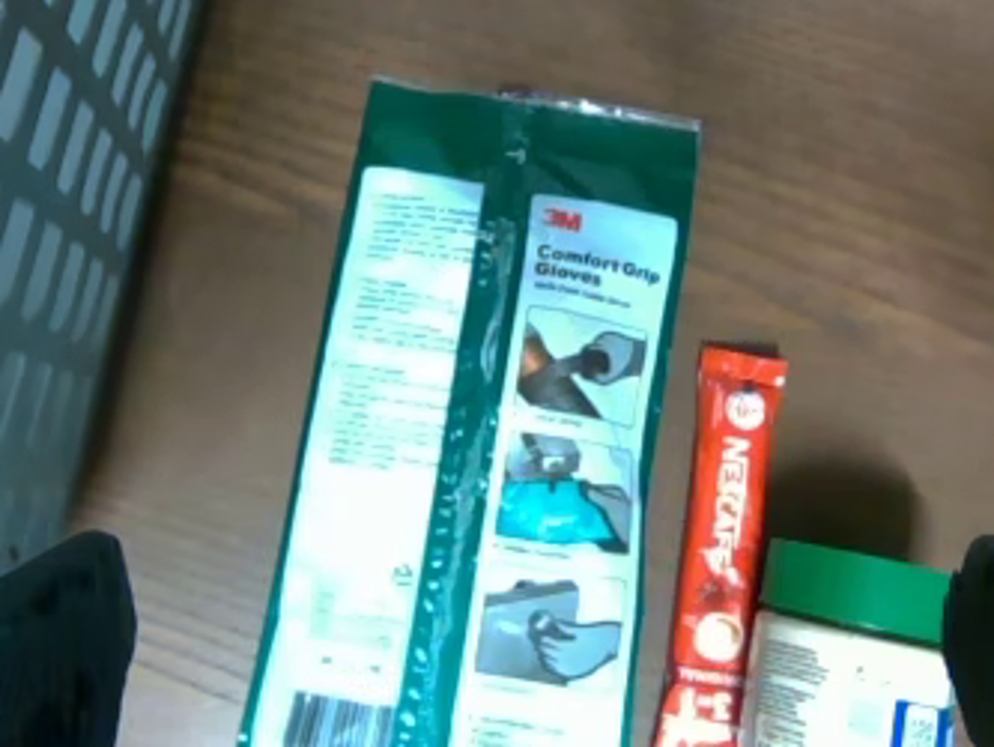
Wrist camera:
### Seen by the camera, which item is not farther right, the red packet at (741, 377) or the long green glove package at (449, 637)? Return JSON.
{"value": "the long green glove package"}

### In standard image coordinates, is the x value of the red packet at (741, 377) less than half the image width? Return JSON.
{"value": "no"}

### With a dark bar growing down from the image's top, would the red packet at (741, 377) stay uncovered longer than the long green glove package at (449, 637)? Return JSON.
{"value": "no"}

